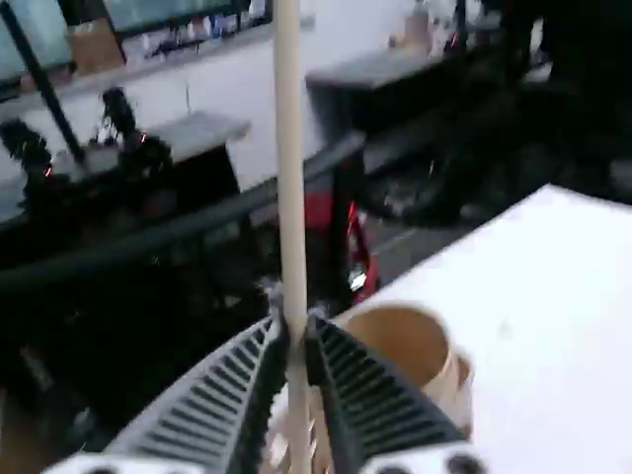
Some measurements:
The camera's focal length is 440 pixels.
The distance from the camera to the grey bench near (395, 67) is seven feet.
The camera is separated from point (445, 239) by seven feet.
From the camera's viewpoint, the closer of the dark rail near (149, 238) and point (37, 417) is the dark rail near (149, 238).
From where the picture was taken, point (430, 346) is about one foot away.
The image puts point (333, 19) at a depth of seven feet.
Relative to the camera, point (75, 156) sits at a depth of four feet.
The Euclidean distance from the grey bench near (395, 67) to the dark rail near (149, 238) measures six feet.
